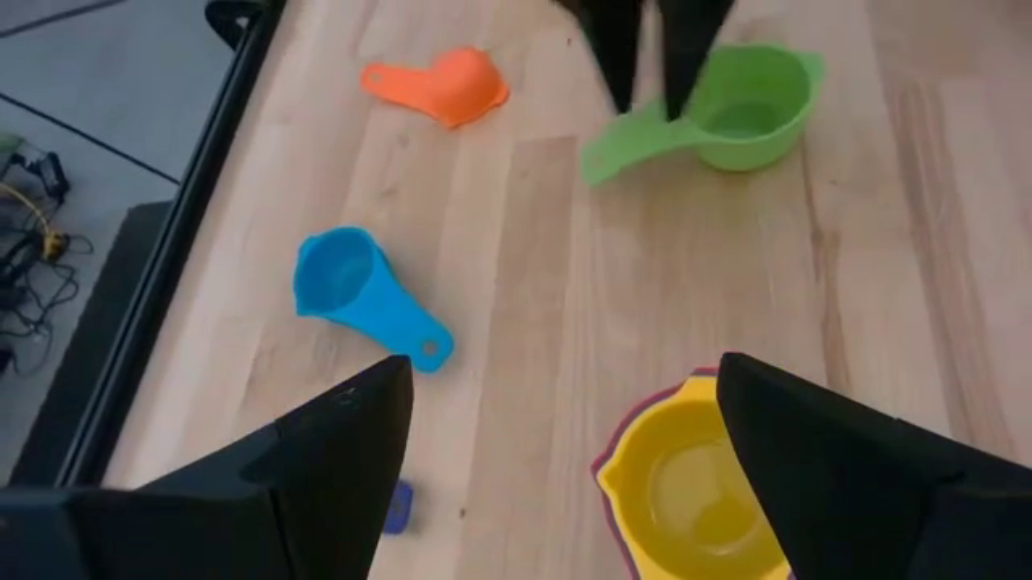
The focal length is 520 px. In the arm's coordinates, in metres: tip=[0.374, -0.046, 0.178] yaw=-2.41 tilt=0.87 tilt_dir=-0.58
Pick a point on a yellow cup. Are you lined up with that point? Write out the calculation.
Yellow cup: at (689, 526)
Spot straight below the gripper: (638, 477)
Gap right in the picture ≈ 0.018 m
Gap up in the picture ≈ -0.019 m
Picture right, in the arm's axes = (cos(yaw), sin(yaw)) = (cos(-2.41), sin(-2.41)) = (-0.744, -0.668)
Picture up, in the arm's axes = (-sin(yaw), cos(yaw)) = (0.668, -0.744)
Move = gap right * picture right + gap up * picture up = 0.018 * (-0.744, -0.668) + (-0.019) * (0.668, -0.744) = (-0.026, 0.002) m
New position = tip + move = (0.374, -0.046) + (-0.026, 0.002) = (0.348, -0.044) m
Distance to move = sqrt((-0.026)^2 + 0.002^2) = 0.026 m
Lined up (within 0.02 m)? 0.026 >= 0.02, so no
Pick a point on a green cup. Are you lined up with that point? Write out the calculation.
Green cup: at (739, 126)
Spot straight below the gripper: (638, 477)
Gap right in the picture ≈ 0.082 m
Gap up in the picture ≈ 0.208 m
Picture right, in the arm's axes = (cos(yaw), sin(yaw)) = (cos(-2.41), sin(-2.41)) = (-0.744, -0.668)
Picture up, in the arm's axes = (-sin(yaw), cos(yaw)) = (0.668, -0.744)
Move = gap right * picture right + gap up * picture up = 0.082 * (-0.744, -0.668) + 0.208 * (0.668, -0.744) = (0.078, -0.210) m
New position = tip + move = (0.374, -0.046) + (0.078, -0.210) = (0.452, -0.256) m
Distance to move = sqrt(0.078^2 + (-0.210)^2) = 0.224 m
Lined up (within 0.02 m)? 0.224 >= 0.02, so no
